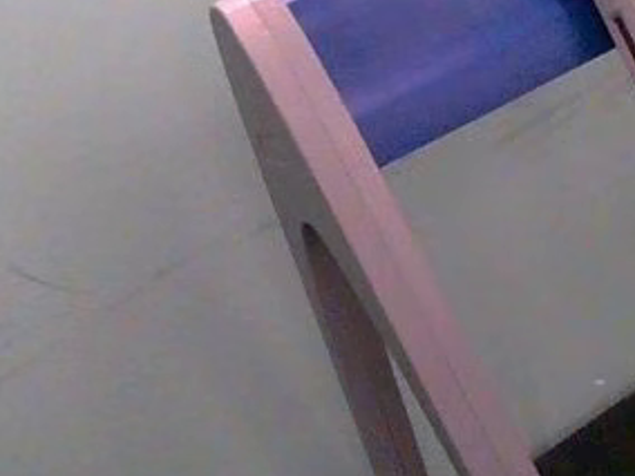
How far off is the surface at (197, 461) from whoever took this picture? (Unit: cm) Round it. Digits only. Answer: 44
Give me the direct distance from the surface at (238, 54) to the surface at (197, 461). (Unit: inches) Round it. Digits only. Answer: 9
